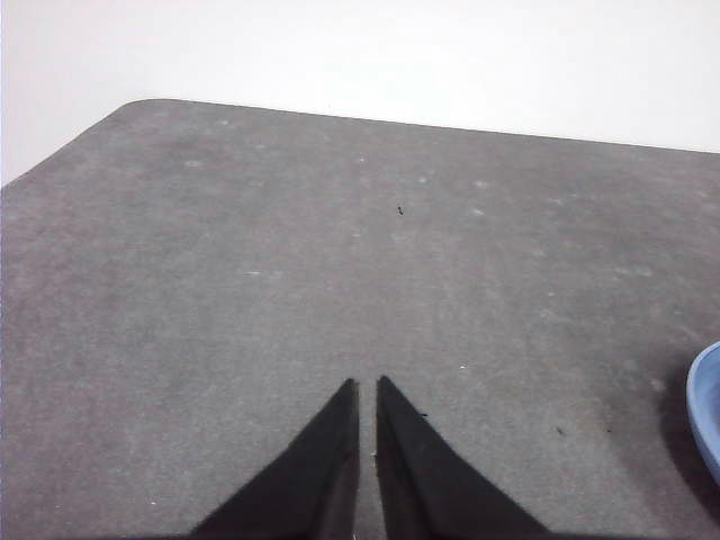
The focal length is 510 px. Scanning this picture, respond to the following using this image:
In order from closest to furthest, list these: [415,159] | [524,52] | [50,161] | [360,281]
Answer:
[360,281]
[50,161]
[415,159]
[524,52]

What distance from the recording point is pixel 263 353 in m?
0.30

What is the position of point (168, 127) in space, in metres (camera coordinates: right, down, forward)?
(-0.240, -0.172, 0.615)

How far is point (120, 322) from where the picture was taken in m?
0.31

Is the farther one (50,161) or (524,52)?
(524,52)

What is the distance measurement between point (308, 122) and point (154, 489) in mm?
552

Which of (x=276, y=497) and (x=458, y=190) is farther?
(x=458, y=190)

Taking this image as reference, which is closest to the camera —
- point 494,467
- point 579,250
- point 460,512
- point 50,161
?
point 460,512

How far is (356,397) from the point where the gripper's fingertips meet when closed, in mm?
8

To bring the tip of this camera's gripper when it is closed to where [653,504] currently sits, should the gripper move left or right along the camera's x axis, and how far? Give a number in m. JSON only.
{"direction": "right", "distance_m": 0.133}

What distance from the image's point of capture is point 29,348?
283 millimetres

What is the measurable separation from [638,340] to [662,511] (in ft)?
0.45

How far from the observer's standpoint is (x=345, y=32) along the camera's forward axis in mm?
649

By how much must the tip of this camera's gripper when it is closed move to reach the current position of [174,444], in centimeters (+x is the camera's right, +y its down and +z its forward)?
(-9.2, 5.2, 11.8)

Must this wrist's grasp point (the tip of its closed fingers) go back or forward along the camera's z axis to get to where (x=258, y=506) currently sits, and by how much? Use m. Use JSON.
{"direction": "back", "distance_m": 0.051}

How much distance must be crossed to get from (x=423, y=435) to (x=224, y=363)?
0.717 feet

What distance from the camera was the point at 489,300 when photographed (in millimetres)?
371

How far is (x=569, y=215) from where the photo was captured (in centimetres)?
51.4

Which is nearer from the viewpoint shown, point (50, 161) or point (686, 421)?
point (686, 421)

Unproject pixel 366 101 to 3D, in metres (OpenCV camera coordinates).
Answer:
(-0.003, -0.229, 0.693)

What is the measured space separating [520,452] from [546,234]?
261 millimetres

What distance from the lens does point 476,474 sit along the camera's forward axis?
0.08 meters

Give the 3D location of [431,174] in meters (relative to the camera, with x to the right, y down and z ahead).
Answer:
(0.070, -0.107, 0.569)

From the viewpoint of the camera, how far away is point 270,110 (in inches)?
27.88

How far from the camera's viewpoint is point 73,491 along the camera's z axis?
8.53 inches

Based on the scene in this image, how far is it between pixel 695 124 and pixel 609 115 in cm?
13.0

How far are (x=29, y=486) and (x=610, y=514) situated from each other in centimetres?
25.5
